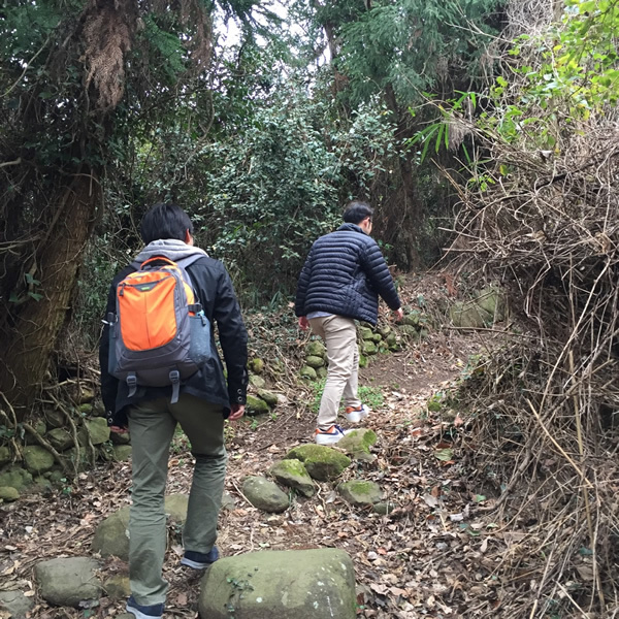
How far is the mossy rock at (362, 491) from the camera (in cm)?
425.0
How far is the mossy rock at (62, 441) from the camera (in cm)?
490.6
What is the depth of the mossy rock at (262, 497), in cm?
424.2
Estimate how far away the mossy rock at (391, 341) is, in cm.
879.7
